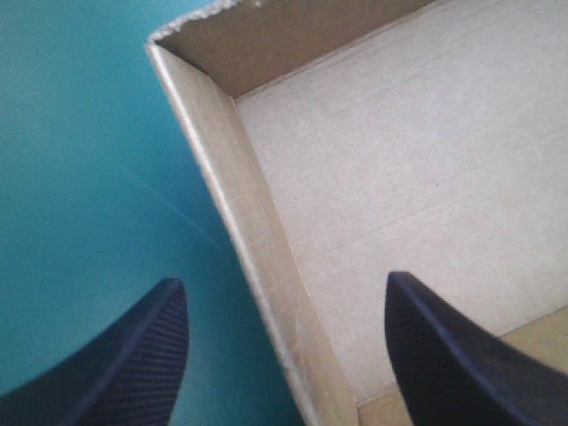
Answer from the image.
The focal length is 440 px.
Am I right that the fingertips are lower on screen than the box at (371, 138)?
yes
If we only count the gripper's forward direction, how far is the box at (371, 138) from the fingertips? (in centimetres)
~13.8 cm
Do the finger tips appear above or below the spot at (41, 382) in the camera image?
above
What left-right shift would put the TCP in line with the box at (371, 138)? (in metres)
right 0.051 m
